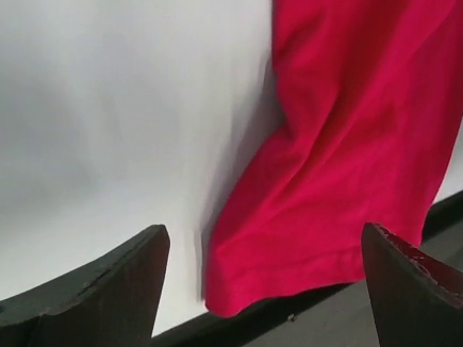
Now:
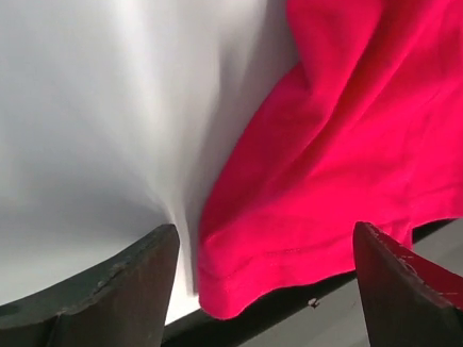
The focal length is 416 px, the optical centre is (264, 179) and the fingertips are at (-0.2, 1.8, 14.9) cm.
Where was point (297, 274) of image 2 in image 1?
[282, 286]
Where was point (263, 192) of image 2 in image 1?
[258, 213]
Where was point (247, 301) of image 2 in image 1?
[244, 304]
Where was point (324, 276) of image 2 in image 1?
[301, 288]
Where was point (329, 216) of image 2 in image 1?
[305, 239]
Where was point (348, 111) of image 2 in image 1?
[318, 157]
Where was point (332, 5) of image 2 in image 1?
[306, 86]
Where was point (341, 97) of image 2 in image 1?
[312, 147]
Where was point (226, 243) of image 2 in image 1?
[230, 253]
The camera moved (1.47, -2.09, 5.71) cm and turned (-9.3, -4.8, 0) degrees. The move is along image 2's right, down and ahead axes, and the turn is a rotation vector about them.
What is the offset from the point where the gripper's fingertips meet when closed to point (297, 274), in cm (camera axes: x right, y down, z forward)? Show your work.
In image 1: (282, 286)
Lens distortion: small
Corrected for the turn = (282, 286) rotated by (9.3, 4.8, 0) degrees = (316, 217)
Shift in y = 217 - 274 = -57 px
Pixels from centre = 217 - 179 = 38 px
Depth = (focal length * move down - pixels from centre * move ahead) / shift = (416 * (-2.09) - 38 * 5.71) / (-57) = (-869.44 - 216.98) / (-57) = -1086.42 / (-57) = 19.1 cm
Right of the camera = (x - centre x) * depth / focal length = (297 - 264) * 19.1 / 416 = 1.5 cm
Down from the camera = (y - centre y) * depth / focal length = (274 - 179) * 19.1 / 416 = 4.4 cm
From the fingertips = (right, down, depth) - fingertips = (1.5, 4.4, 19.1) - (-0.2, 1.8, 14.9) = (1.7, 2.6, 4.2) cm
Would the fingertips close on that exact spot? no
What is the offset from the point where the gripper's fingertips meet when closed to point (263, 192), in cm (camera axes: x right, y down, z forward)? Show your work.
In image 1: (258, 213)
Lens distortion: small
Corrected for the turn = (258, 213) rotated by (9.3, 4.8, 0) degrees = (293, 145)
Shift in y = 145 - 192 = -47 px
Pixels from centre = 145 - 179 = -34 px
Depth = (focal length * move down - pixels from centre * move ahead) / shift = (416 * (-2.09) - (-34) * 5.71) / (-47) = (-869.44 - (-194.14)) / (-47) = -675.3 / (-47) = 14.4 cm
Right of the camera = (x - centre x) * depth / focal length = (263 - 264) * 14.4 / 416 = 0.0 cm
Down from the camera = (y - centre y) * depth / focal length = (192 - 179) * 14.4 / 416 = 0.5 cm
From the fingertips = (right, down, depth) - fingertips = (0.0, 0.5, 14.4) - (-0.2, 1.8, 14.9) = (0.2, -1.3, -0.5) cm
Would the fingertips close on that exact spot? maybe
